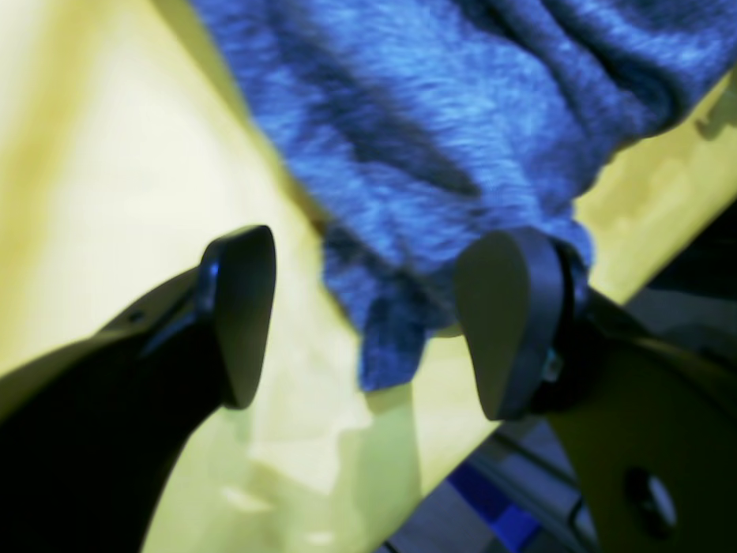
In three-dimensional space, how far apart are the shirt at column 443, row 107 and the surface at column 438, row 396? Tell me briefly.
About 0.114 m, straight-line.
What depth would a depth sensor at the camera report for the shirt at column 443, row 107? Tell me briefly.
Roughly 0.124 m from the viewpoint.
So is the surface at column 445, row 121 further from the camera than 0.24 m, would you say? (yes/no)
no
Find the depth of the surface at column 347, row 110. Tell me briefly.
Approximately 0.135 m.
